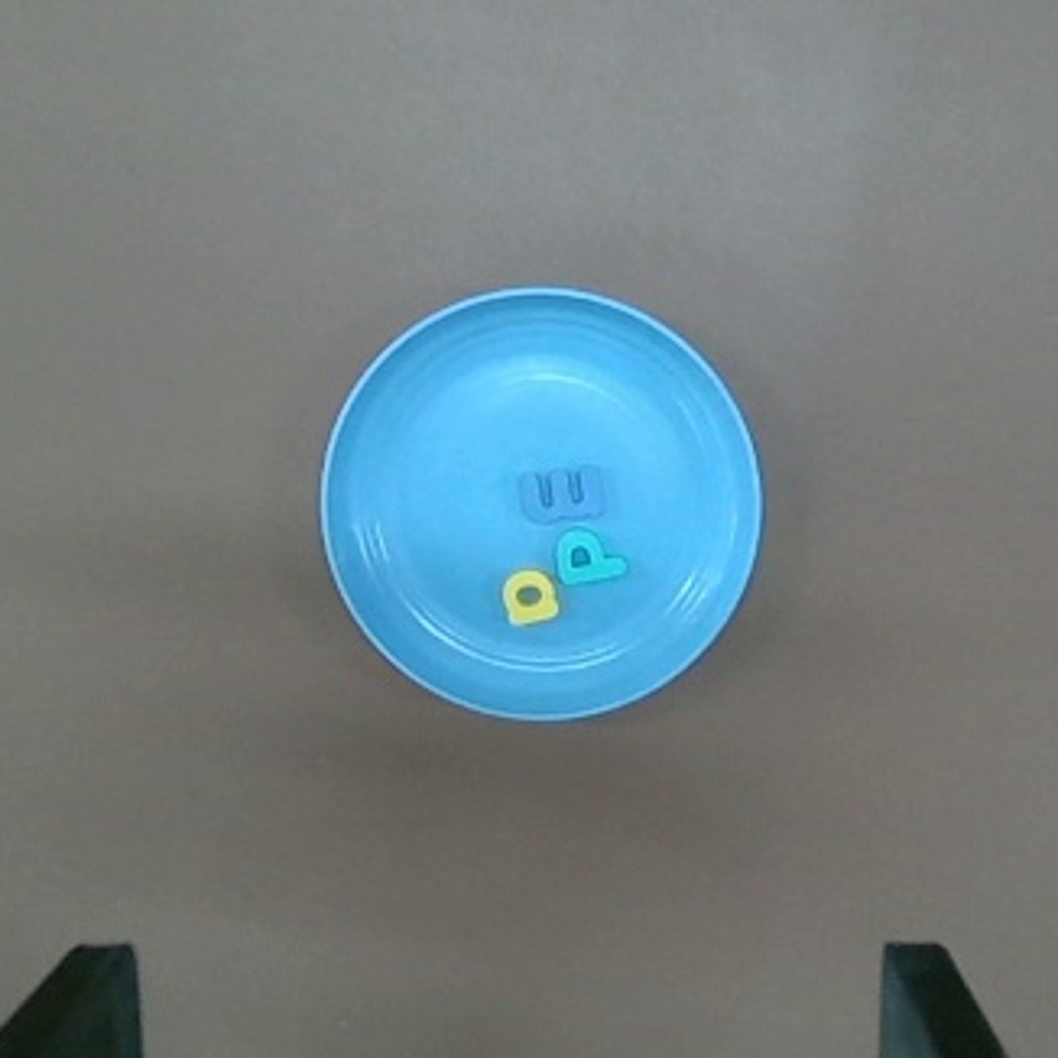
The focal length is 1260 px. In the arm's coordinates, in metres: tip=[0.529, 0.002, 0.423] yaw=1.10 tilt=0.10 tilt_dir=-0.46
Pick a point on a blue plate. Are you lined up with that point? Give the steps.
Blue plate: pixel (543, 494)
Spot straight below the gripper: (570, 457)
Gap right in the picture ≈ -0.013 m
Gap up in the picture ≈ -0.017 m
Picture right, in the arm's axes = (cos(yaw), sin(yaw)) = (cos(1.10), sin(1.10)) = (0.454, 0.891)
Picture up, in the arm's axes = (-sin(yaw), cos(yaw)) = (-0.891, 0.454)
Move = gap right × picture right + gap up × picture up = -0.013 × (0.454, 0.891) + (-0.017) × (-0.891, 0.454) = (0.009, -0.019) m
New position = tip + move = (0.529, 0.002) + (0.009, -0.019) = (0.538, -0.017) m
Distance to move = √(0.009² + (-0.019)²) = 0.021 m
Lined up (within 0.02 m)? 0.021 ≥ 0.02, so no
